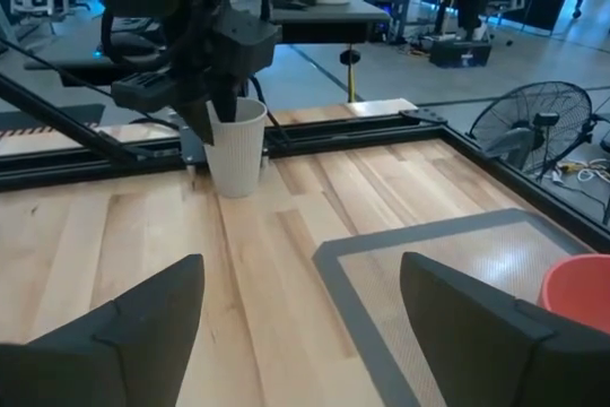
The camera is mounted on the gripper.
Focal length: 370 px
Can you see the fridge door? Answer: No
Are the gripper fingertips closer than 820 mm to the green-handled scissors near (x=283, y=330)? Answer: I can't see the green-handled scissors here.
Left of the end effector or right of it, where's the white paper cup near (x=236, y=147)? Tell me briefly. Answer: Confirmed: left.
